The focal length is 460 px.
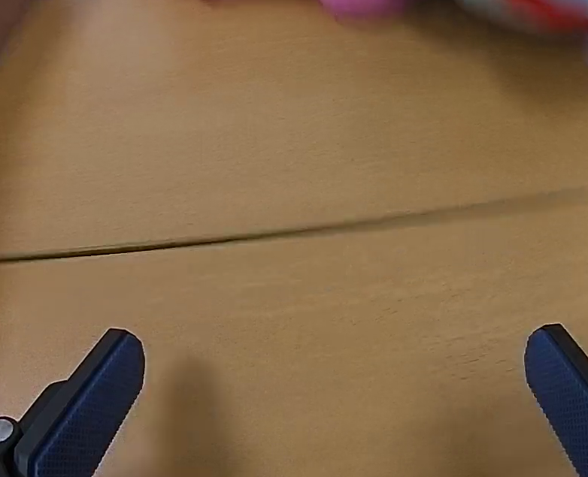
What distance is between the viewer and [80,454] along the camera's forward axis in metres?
0.079

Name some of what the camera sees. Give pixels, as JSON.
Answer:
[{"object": "table", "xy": [295, 125]}]

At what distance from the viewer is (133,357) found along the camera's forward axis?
0.107 meters

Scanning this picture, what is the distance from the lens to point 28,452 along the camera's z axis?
2.56 inches

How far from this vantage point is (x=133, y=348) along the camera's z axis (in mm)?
107

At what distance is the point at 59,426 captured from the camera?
2.93 inches

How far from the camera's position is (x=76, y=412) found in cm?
8.0

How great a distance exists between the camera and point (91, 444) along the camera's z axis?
0.084m
